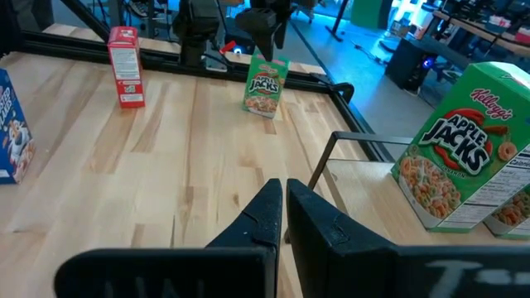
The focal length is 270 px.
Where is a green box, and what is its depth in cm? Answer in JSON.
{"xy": [267, 73], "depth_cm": 52.2}
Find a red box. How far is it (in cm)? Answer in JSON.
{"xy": [124, 45], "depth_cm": 42.6}
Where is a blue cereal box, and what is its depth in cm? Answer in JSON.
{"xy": [17, 150], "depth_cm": 32.9}
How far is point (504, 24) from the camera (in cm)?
274.4
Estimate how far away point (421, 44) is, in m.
3.247
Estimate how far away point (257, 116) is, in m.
0.574
